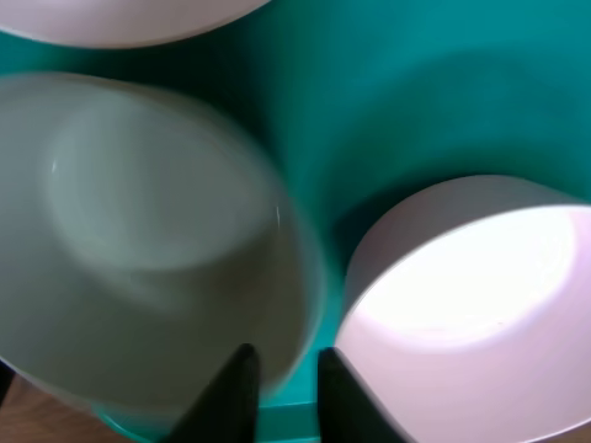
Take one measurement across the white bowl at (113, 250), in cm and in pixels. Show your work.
Physical size ≈ 10.5 cm
Edges: (82, 397), (142, 87)
Apparent size = √((142 - 82)² + (397 - 87)²) = 316 px
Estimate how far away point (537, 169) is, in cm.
14.9
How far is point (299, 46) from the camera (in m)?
0.128
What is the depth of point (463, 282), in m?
0.175
